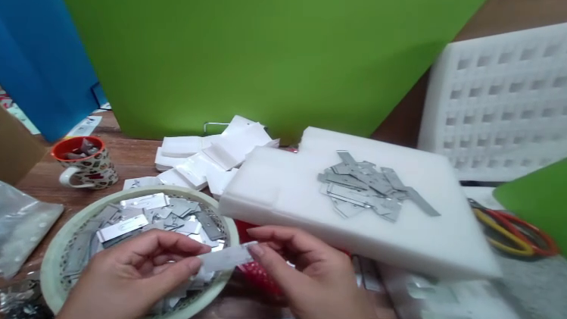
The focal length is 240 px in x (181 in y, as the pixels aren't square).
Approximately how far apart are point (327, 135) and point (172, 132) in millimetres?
347

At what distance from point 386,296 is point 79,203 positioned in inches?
21.77

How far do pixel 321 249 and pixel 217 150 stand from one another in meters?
0.34

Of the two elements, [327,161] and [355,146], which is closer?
[327,161]

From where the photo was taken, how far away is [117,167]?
1.519 ft

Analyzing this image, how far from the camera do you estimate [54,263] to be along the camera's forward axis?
8.93 inches

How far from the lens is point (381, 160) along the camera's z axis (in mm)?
457

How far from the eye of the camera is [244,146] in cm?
50.2

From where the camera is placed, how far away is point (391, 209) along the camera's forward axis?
0.36m

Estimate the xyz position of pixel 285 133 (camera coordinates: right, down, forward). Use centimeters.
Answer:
(0.1, -7.9, 55.9)

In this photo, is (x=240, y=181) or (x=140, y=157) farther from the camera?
(x=140, y=157)

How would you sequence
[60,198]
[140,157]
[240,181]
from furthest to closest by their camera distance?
1. [140,157]
2. [60,198]
3. [240,181]

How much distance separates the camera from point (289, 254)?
0.808 ft

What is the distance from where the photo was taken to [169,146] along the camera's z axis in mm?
487

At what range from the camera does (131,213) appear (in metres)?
0.31

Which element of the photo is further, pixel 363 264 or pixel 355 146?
pixel 355 146

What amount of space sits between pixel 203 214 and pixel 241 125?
27.6 cm

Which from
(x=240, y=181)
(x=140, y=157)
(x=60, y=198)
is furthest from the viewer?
(x=140, y=157)

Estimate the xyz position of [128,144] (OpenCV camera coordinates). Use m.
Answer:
(-0.375, -0.050, 0.519)

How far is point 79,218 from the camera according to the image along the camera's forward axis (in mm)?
270

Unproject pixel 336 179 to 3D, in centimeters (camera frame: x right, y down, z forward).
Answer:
(7.4, 3.9, 37.6)

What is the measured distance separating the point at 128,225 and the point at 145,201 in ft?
0.17

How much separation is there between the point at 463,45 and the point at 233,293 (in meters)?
0.61
